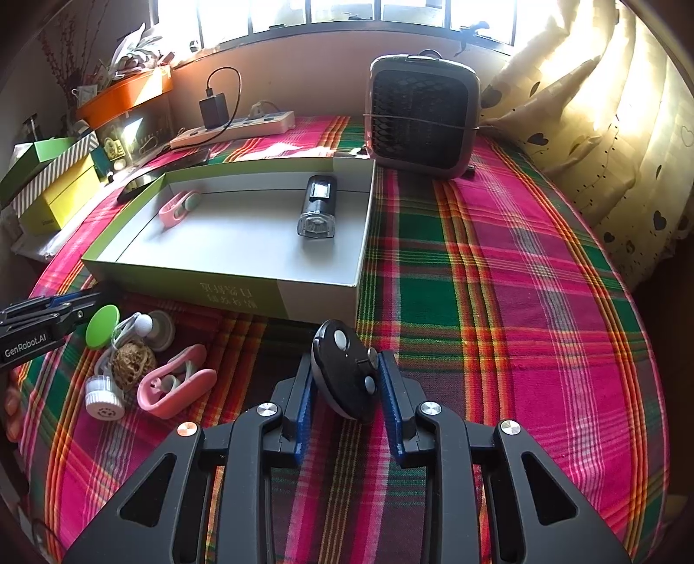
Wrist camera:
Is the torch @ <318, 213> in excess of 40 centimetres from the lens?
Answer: no
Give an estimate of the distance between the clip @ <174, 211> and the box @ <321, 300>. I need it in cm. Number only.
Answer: 19.4
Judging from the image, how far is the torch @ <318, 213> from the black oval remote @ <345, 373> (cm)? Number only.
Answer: 11.9
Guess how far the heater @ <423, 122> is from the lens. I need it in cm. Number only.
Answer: 21.3
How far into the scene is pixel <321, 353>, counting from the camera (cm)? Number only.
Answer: 9.8
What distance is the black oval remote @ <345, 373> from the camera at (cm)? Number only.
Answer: 10.1
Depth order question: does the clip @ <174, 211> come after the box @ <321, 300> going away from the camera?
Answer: yes
